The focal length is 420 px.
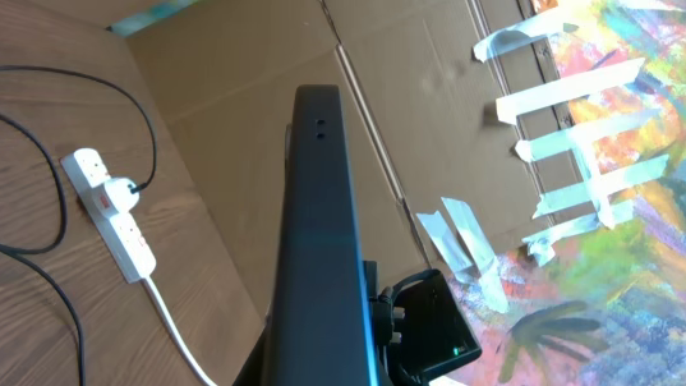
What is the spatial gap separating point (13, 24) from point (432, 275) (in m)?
0.678

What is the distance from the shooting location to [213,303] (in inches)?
32.74

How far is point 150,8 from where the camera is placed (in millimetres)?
862

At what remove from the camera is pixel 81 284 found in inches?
20.00

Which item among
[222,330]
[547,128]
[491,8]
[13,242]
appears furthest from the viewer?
[547,128]

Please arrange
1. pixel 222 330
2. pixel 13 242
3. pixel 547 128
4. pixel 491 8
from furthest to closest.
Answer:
1. pixel 547 128
2. pixel 491 8
3. pixel 222 330
4. pixel 13 242

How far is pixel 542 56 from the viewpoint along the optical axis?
0.937 m

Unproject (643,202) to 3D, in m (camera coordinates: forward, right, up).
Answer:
(1.014, 0.711, -0.023)

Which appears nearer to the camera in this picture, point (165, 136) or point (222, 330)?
point (222, 330)

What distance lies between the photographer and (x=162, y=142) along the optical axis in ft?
2.990

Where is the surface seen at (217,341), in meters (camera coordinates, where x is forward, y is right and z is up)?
(0.788, -0.241, -0.286)

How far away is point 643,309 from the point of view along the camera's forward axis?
42.06 inches

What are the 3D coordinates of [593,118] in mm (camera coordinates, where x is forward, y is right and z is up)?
(970, 571, 171)

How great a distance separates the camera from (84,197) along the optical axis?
56.3 cm

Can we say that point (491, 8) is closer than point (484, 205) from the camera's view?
Yes

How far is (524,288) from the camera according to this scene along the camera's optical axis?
1.051m

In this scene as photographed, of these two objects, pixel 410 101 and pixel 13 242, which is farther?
pixel 410 101

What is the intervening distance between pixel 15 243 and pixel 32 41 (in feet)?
1.133

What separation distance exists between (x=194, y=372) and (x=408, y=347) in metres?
0.523

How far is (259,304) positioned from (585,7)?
3.341 ft

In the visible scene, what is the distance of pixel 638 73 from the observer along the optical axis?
0.952 meters

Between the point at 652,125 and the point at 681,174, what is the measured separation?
140mm
